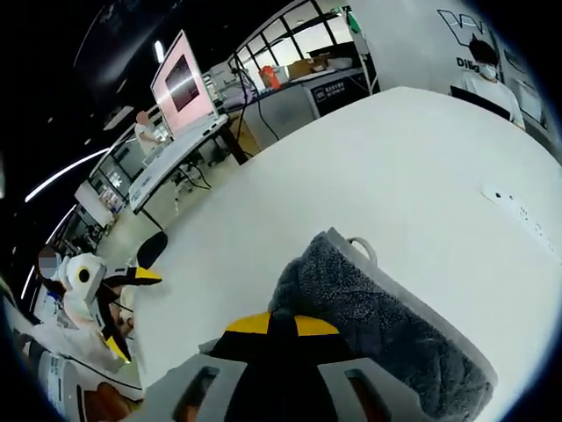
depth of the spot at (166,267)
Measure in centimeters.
Close to 30.0cm.
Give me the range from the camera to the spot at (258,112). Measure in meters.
It's 1.446m away.
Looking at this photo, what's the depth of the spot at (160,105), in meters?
The spot at (160,105) sits about 0.415m away.
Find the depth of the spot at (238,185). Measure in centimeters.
I'd estimate 37.8cm.
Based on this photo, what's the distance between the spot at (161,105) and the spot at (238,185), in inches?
17.2in
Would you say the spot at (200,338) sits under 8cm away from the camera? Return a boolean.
False
